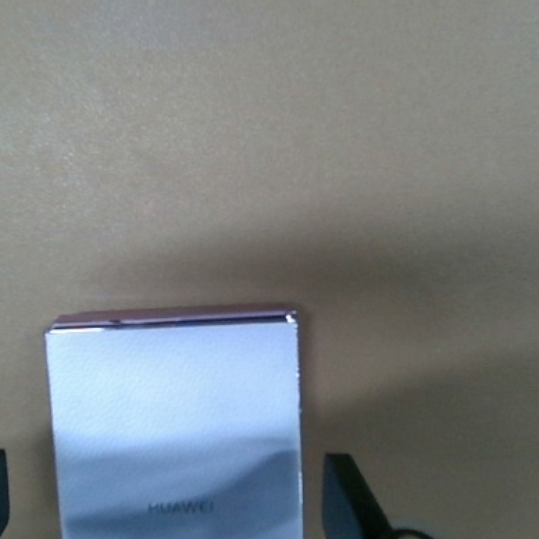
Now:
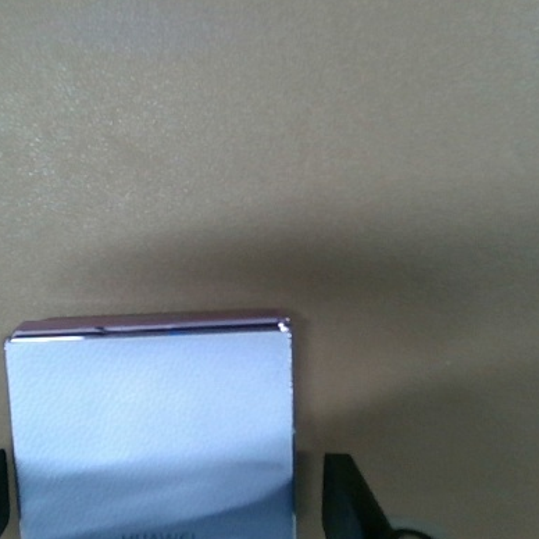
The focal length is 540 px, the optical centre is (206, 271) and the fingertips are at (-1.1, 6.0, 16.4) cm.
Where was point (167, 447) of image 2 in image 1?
[188, 426]
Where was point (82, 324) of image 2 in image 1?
[112, 317]
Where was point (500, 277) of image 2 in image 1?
[486, 274]
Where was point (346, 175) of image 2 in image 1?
[346, 183]
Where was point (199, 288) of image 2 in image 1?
[215, 285]
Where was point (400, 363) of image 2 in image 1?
[397, 353]
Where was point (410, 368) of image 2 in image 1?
[406, 358]
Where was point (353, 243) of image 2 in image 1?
[353, 244]
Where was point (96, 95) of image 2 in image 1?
[123, 114]
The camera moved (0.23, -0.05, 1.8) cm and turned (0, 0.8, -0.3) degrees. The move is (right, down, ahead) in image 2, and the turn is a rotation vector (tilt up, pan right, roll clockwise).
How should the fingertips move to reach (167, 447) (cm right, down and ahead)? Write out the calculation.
In image 1: (188, 426)
Lens distortion: small
Corrected for the turn = (188, 426) rotated by (0, -0.8, 0.3) degrees = (180, 426)
Shift in y = 426 - 447 = -21 px
Pixels from centre = 426 - 271 = 155 px
Depth = (focal length * move down - pixels from centre * move ahead) / shift = (540 * (-0.05) - 155 * 1.8) / (-21) = (-27 - 279) / (-21) = -306 / (-21) = 14.6 cm
Right of the camera = (x - centre x) * depth / focal length = (167 - 206) * 14.6 / 540 = -1.1 cm
Down from the camera = (y - centre y) * depth / focal length = (447 - 271) * 14.6 / 540 = 4.8 cm
From the fingertips = (right, down, depth) - fingertips = (-1.1, 4.8, 14.6) - (-1.1, 6.0, 16.4) = (0.0, -1.2, -1.8) cm
Between the fingers? maybe
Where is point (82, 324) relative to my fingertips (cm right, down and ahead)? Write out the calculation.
In image 1: (112, 317)
Lens distortion: small
Corrected for the turn = (112, 317) rotated by (0, -0.8, 0.3) degrees = (104, 317)
Shift in x = 104 - 82 = 22 px
Pixels from centre = 104 - 206 = -102 px
Depth = (focal length * move right - pixels from centre * move ahead) / shift = (540 * 0.23 - (-102) * 1.8) / 22 = (124.2 - (-183.6)) / 22 = 307.8 / 22 = 14.0 cm
Right of the camera = (x - centre x) * depth / focal length = (82 - 206) * 14.0 / 540 = -3.2 cm
Down from the camera = (y - centre y) * depth / focal length = (324 - 271) * 14.0 / 540 = 1.4 cm
From the fingertips = (right, down, depth) - fingertips = (-3.2, 1.4, 14.0) - (-1.1, 6.0, 16.4) = (-2.1, -4.6, -2.4) cm
Between the fingers? no
